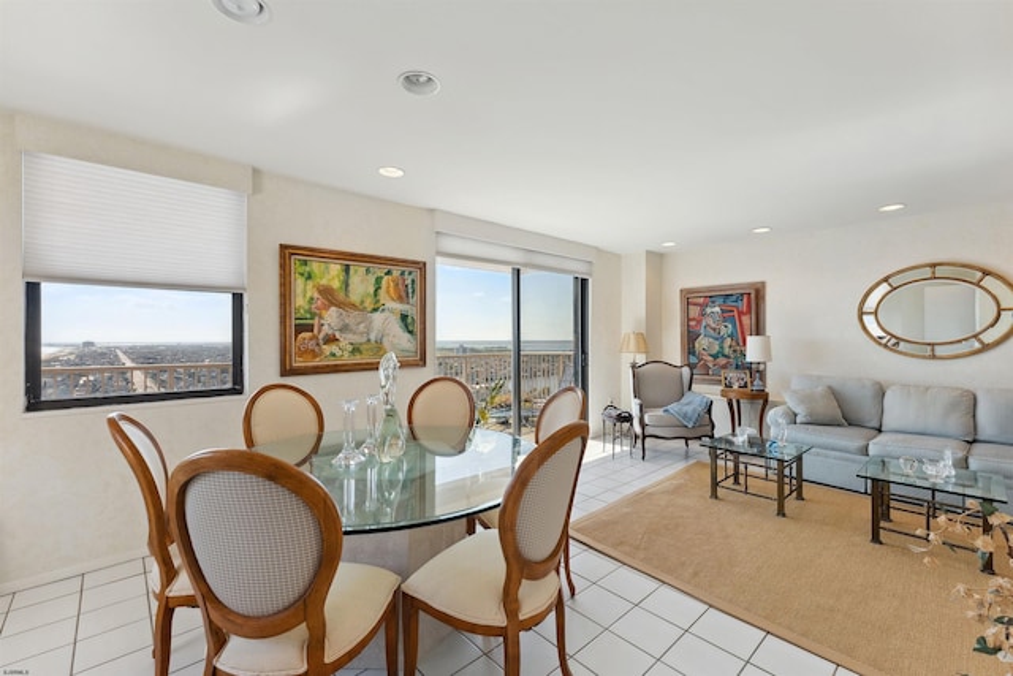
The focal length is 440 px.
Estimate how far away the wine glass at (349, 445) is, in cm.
223.8
